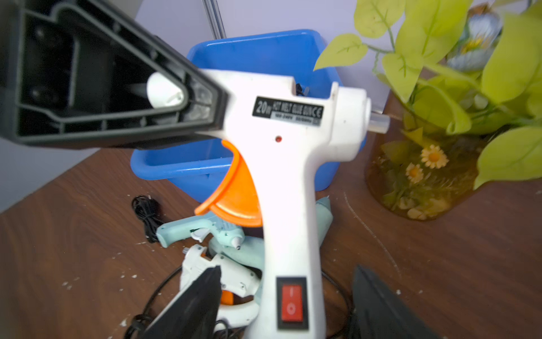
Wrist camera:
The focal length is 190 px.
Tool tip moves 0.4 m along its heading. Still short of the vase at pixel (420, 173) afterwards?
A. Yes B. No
B
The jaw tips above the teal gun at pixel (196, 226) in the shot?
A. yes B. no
B
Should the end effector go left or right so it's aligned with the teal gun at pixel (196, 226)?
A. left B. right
A
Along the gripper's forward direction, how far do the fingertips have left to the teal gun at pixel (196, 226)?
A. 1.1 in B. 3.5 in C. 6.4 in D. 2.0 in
C
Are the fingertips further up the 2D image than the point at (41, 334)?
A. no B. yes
B
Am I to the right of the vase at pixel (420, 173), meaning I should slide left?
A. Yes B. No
B
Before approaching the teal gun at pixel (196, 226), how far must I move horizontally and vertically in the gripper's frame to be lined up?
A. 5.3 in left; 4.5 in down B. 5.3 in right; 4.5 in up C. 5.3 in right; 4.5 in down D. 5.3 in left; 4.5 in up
A
